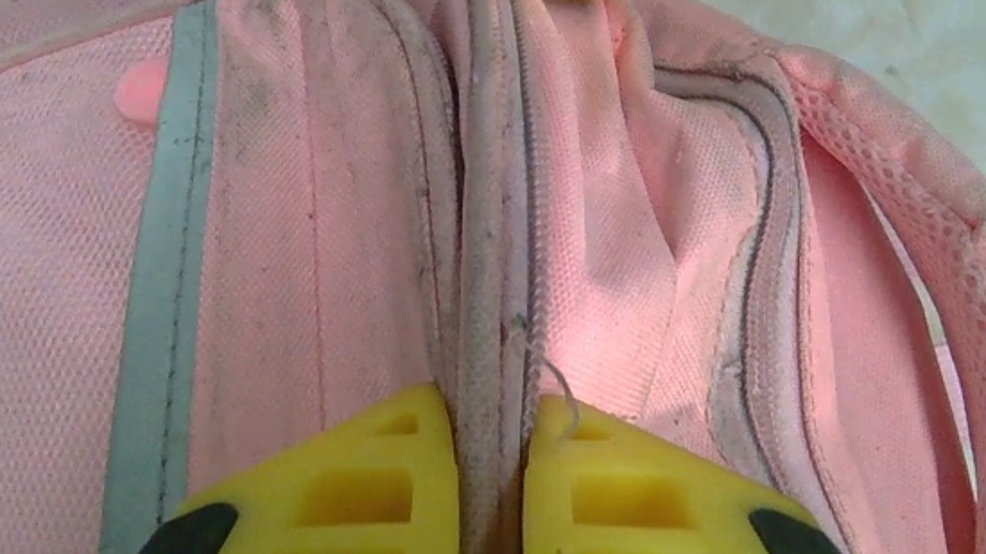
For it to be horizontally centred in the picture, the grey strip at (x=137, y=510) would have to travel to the right.
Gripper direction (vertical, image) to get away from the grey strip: up.
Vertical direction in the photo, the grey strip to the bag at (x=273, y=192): up.
